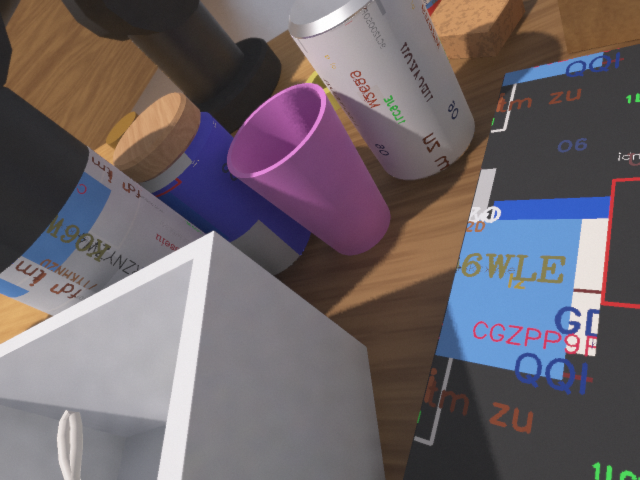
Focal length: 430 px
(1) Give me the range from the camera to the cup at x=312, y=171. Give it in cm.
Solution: roughly 21.5cm
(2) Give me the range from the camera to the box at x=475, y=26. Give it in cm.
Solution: roughly 30.0cm
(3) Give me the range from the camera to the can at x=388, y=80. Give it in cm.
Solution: roughly 22.1cm
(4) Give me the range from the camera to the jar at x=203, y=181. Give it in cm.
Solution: roughly 23.9cm
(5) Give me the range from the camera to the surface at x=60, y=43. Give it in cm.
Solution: roughly 264.2cm
